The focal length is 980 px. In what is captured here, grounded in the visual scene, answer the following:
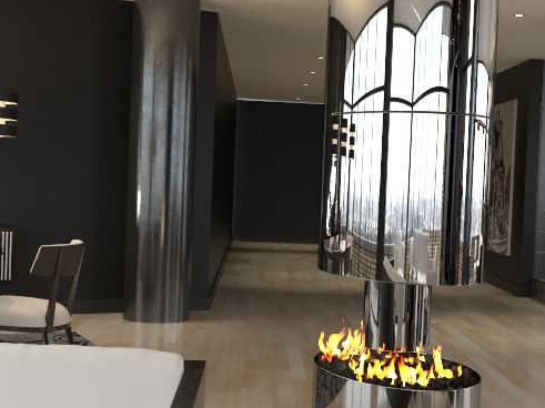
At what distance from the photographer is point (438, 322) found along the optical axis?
8776mm

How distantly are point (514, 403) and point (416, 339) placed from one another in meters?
2.17

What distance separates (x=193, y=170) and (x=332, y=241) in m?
4.92

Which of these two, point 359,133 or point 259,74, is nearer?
point 359,133

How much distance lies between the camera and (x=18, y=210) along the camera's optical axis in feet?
27.7

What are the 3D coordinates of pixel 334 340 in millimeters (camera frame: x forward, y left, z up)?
(3961, -252, -556)

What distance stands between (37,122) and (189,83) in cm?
132

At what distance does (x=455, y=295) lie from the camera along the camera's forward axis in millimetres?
10960

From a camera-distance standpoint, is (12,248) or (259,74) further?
(259,74)

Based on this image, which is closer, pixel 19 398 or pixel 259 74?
pixel 19 398

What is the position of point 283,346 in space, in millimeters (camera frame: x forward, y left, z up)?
(7271, -85, -1055)

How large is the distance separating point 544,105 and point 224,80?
3.68 m

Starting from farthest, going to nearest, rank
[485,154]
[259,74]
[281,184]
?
1. [281,184]
2. [259,74]
3. [485,154]

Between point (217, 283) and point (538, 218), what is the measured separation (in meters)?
3.71

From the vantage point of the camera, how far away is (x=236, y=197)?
19129 millimetres

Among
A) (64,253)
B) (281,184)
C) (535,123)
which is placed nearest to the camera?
(64,253)

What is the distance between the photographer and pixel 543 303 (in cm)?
1047

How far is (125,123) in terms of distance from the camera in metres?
8.78

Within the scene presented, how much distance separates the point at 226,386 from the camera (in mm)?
5833

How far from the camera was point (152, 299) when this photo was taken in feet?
27.0

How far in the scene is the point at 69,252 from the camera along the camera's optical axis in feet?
19.3

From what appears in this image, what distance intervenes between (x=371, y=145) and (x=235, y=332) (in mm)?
4679

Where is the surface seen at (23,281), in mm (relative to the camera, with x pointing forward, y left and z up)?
(8494, 2066, -649)
